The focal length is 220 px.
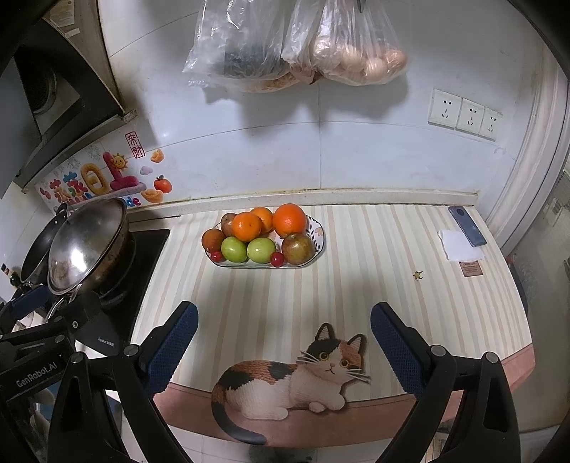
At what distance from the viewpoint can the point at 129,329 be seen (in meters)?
0.394

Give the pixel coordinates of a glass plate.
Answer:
(319,233)

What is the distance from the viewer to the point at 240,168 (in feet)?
1.724

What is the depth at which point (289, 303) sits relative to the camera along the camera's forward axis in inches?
16.56

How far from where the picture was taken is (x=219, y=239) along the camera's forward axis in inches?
18.63

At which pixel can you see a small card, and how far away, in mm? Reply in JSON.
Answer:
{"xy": [470, 268], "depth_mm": 402}

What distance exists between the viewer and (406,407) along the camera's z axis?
25.5 centimetres

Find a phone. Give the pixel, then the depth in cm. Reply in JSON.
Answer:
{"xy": [467, 225], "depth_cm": 47.8}

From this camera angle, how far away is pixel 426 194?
1.752 feet

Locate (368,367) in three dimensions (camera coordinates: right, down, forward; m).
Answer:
(0.149, 0.220, 0.320)

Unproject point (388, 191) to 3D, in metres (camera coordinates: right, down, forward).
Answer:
(0.287, -0.138, 0.544)

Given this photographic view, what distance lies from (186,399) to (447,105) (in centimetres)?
82.8

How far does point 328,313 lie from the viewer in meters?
0.398

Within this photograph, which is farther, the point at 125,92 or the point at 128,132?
the point at 128,132

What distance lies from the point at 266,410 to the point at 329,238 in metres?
0.393

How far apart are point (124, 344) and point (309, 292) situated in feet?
1.461

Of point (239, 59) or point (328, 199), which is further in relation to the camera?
point (328, 199)

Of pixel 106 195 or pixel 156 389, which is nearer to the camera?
pixel 156 389

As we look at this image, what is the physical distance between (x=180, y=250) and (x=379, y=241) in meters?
0.507

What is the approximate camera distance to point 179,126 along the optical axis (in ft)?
1.391
